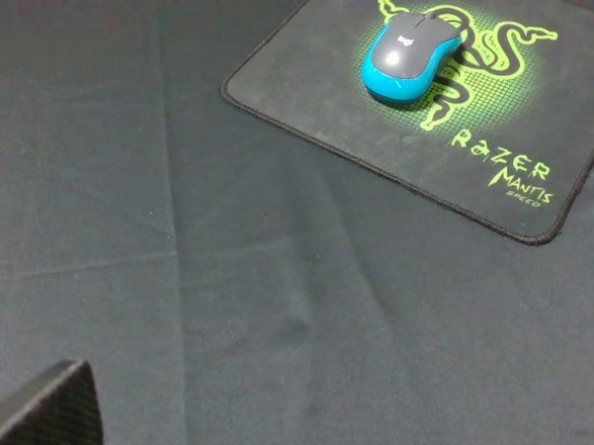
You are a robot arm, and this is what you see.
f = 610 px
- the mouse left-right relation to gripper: Right
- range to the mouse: 0.44 m
